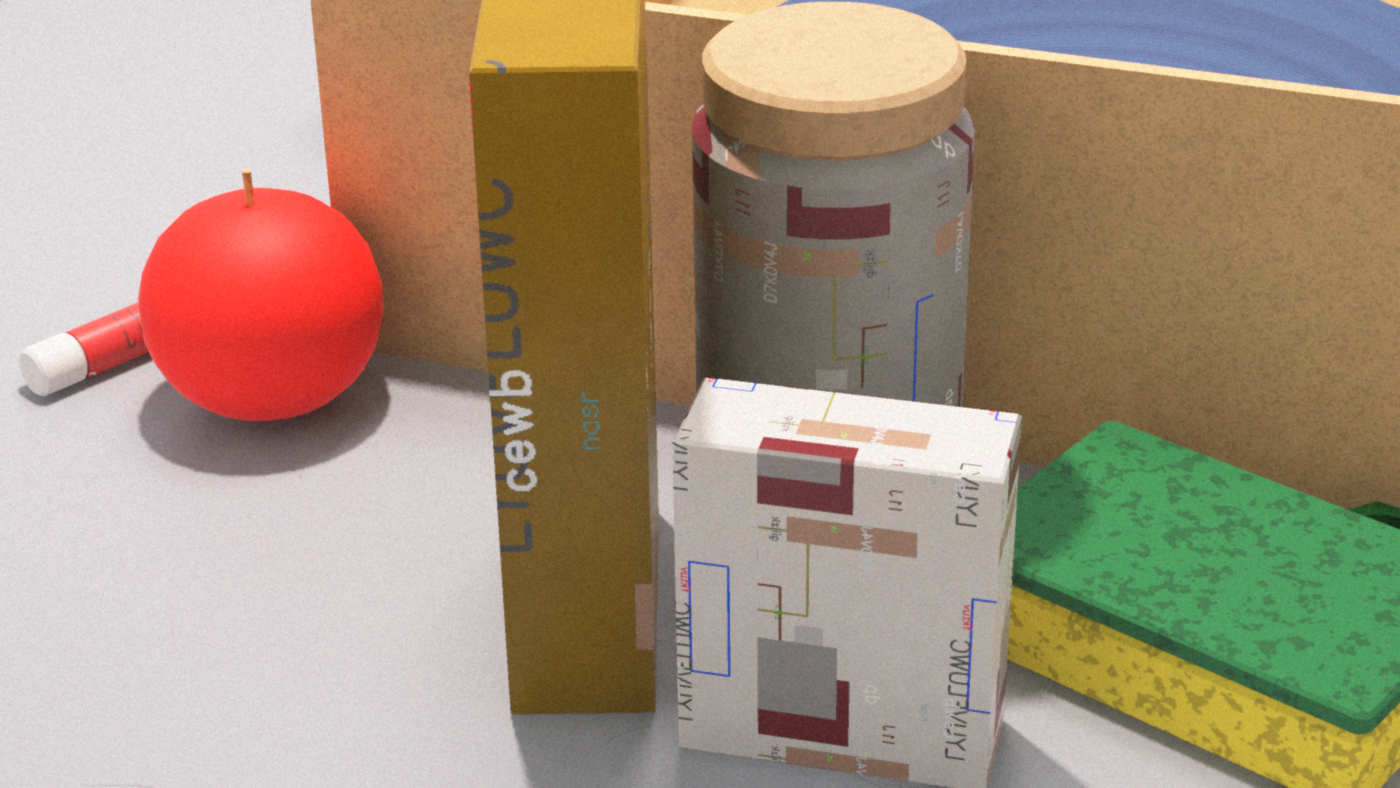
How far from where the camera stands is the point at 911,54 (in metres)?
0.613

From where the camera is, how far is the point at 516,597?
598 millimetres

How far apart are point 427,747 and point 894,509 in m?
0.131

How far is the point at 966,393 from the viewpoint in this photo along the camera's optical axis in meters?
0.704

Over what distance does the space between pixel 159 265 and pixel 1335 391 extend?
316 mm

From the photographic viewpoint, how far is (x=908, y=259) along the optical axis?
0.612 meters

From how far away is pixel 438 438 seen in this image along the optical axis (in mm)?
724

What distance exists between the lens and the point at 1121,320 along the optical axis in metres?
0.676

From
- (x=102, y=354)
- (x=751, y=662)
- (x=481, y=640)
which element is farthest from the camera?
(x=102, y=354)

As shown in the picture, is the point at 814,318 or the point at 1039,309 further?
the point at 1039,309

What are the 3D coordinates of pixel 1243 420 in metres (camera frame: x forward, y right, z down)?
(0.679, 0.143, 0.007)

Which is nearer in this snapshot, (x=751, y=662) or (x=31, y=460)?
(x=751, y=662)

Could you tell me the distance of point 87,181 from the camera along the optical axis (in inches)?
34.11

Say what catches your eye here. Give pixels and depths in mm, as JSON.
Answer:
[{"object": "jar", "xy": [833, 203], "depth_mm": 599}]

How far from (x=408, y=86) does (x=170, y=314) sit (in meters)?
0.091

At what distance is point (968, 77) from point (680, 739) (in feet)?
0.606

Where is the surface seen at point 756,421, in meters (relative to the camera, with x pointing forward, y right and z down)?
(0.567, 0.012, 0.006)

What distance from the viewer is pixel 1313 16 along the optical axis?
0.919m
